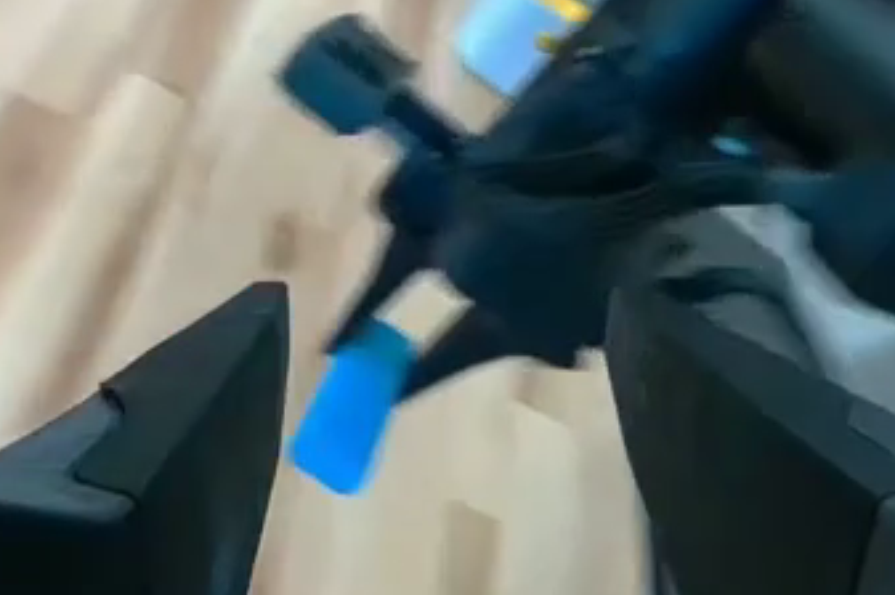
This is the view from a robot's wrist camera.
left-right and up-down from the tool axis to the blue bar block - left: 2.8 centimetres and down: 13.7 centimetres
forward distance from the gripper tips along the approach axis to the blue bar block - 15.5 centimetres
